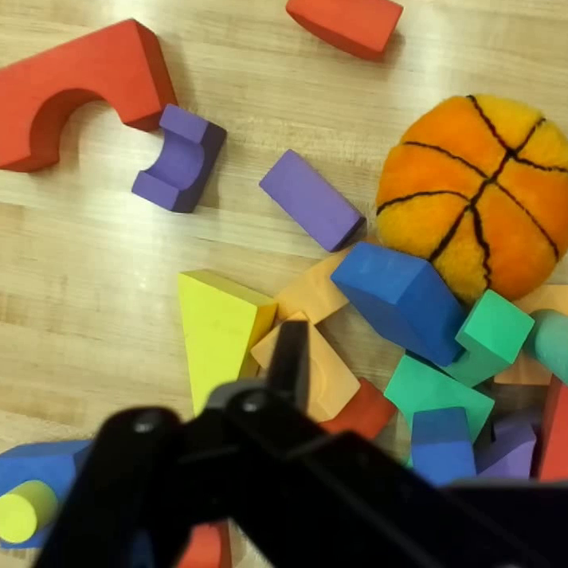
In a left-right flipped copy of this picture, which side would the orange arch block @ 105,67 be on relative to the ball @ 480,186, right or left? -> Right.
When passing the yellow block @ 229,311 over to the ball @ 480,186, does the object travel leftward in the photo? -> No.
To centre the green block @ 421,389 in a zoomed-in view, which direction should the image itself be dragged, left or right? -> Left.
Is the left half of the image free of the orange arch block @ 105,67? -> No.
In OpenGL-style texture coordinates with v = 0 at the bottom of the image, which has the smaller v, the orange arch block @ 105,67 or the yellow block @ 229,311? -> The yellow block.
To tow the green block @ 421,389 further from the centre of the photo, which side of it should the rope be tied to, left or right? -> Right.
